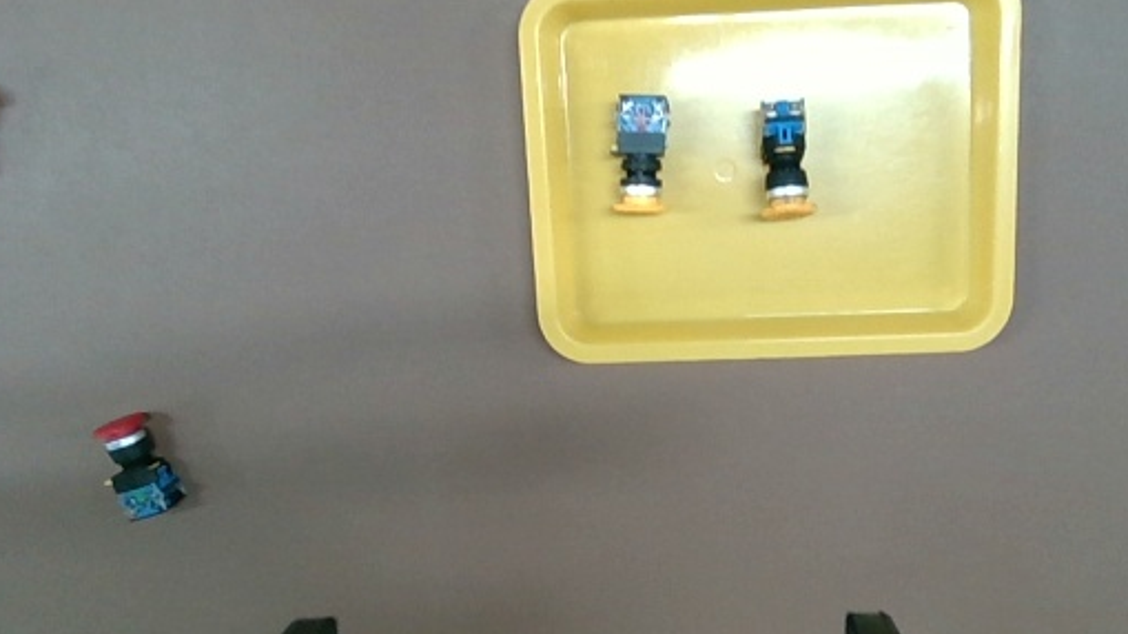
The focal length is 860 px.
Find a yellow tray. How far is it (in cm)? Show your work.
Location: (898, 49)
Endpoints: (531, 176), (1015, 150)
Span in the image = sqrt((1015 - 531)^2 + (176 - 150)^2) = 485 px
True span ≈ 33.1 cm
Depth = focal length * true span / span in the image = 860 * 33.1 / 485 = 58.7 cm
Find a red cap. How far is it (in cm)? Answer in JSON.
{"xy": [129, 424], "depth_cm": 66.4}
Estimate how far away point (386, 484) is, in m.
0.676
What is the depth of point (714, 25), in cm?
60.0
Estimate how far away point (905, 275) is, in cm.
62.1
